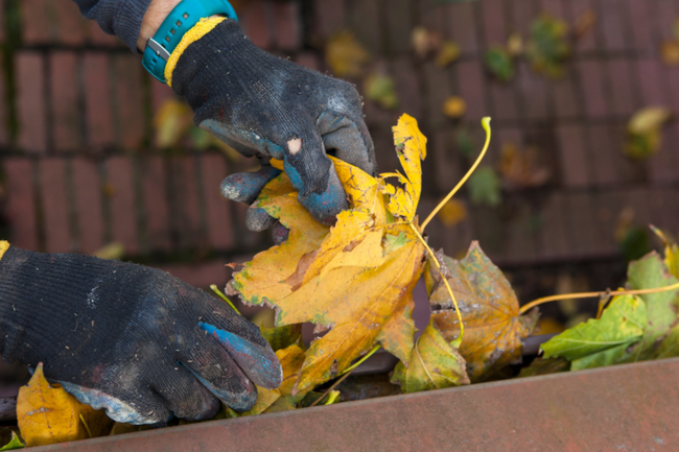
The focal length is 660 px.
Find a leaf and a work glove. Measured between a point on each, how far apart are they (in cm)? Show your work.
Leaf: pixel (344, 265), depth ≈ 43.2 cm
Work glove: pixel (272, 116), depth ≈ 48.0 cm
Offset across the image ≈ 11.9 cm
Depth offset = 48.0 - 43.2 = 4.8 cm
Distance = √(offset across the image² + depth offset²) = √(11.9² + 4.8²) = 12.8 cm
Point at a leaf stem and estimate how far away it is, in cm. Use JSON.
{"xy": [447, 286], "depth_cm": 44.5}
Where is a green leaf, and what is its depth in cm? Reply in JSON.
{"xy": [602, 335], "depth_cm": 47.4}
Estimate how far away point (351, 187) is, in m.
0.467
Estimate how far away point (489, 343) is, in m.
0.475
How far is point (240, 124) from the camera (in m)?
0.487
